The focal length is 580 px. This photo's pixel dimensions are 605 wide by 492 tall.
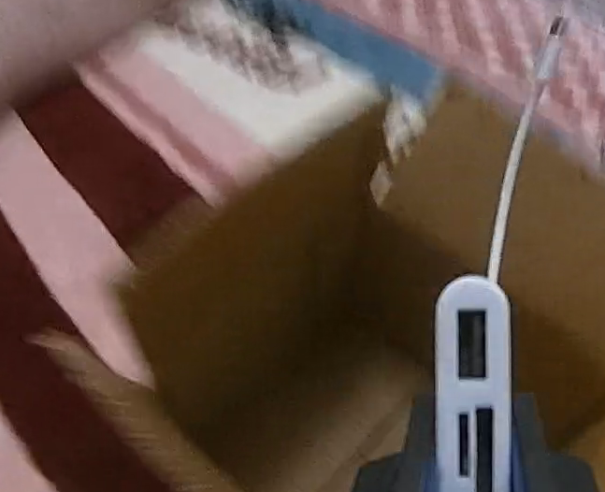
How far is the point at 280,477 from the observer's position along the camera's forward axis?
0.296 m

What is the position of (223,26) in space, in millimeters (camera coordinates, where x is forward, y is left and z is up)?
(609, 100, 241)

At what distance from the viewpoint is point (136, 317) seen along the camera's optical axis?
0.181 meters

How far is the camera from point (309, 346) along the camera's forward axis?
33.5 cm

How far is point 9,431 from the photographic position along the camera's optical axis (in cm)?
31.1

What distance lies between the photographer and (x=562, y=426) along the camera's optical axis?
0.271 m

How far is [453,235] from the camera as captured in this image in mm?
255

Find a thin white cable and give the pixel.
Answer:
(511,181)

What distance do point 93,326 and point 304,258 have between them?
181mm

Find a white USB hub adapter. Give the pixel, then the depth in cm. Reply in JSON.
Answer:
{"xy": [471, 415], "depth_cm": 10.2}

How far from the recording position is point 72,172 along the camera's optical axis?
45.5 cm

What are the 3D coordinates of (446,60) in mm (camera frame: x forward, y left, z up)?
(570, -144, 198)

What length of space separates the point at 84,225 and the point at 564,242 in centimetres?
33.5

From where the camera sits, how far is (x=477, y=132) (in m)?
0.242

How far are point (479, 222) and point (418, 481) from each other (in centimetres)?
17.8

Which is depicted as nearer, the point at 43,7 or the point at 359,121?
the point at 359,121

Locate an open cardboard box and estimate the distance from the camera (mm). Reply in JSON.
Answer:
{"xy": [289, 303], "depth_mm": 272}

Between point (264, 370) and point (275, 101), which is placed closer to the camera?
point (264, 370)

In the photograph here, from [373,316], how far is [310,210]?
125 millimetres

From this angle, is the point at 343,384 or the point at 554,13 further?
the point at 554,13
